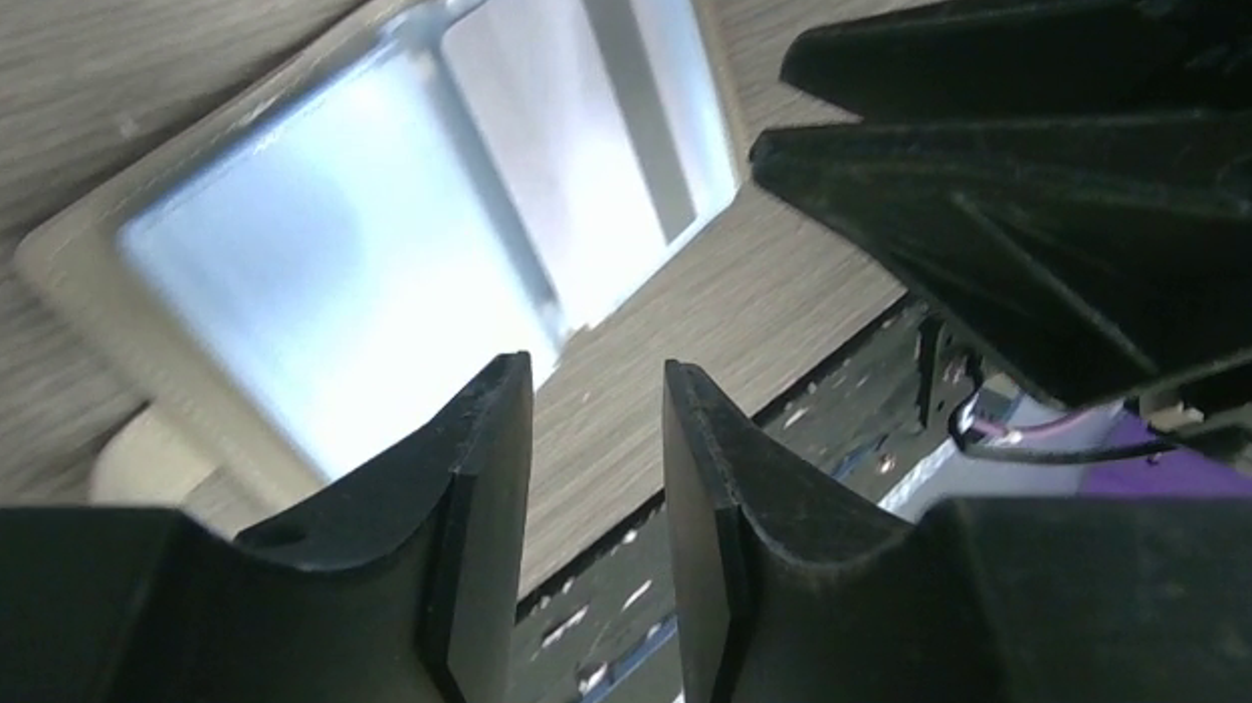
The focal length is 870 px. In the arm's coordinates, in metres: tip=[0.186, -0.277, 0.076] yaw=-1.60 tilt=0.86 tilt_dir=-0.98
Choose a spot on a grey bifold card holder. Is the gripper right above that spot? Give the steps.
Grey bifold card holder: pixel (410, 215)
Spot straight below the gripper: (419, 281)
Gap right in the picture ≈ 0.000 m
Gap up in the picture ≈ 0.015 m
Picture right, in the arm's axes = (cos(yaw), sin(yaw)) = (cos(-1.60), sin(-1.60)) = (-0.029, -1.000)
Picture up, in the arm's axes = (-sin(yaw), cos(yaw)) = (1.000, -0.029)
Move = gap right × picture right + gap up × picture up = 0.000 × (-0.029, -1.000) + 0.015 × (1.000, -0.029) = (0.015, 0.000) m
New position = tip + move = (0.186, -0.277) + (0.015, 0.000) = (0.201, -0.277) m
Distance to move = √(0.015² + 0.000²) = 0.015 m
Lined up (within 0.02 m)? 0.015 < 0.02, so yes
